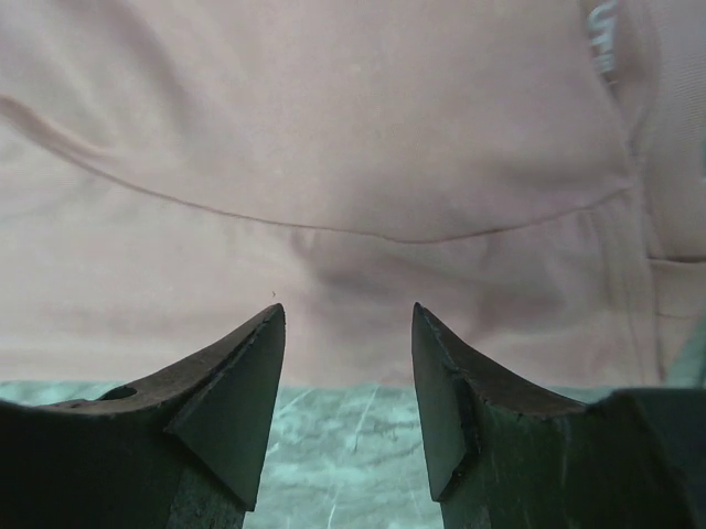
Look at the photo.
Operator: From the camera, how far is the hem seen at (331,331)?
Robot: 7.3 inches
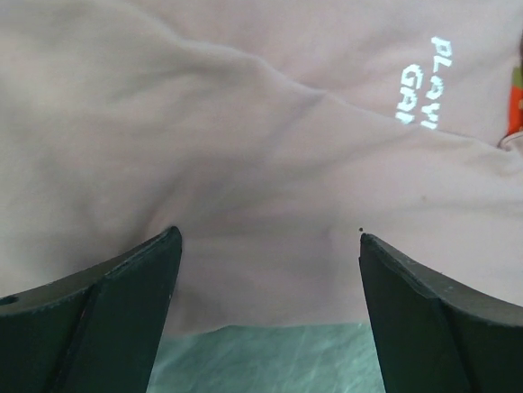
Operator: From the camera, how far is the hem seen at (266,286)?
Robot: 7.0 inches
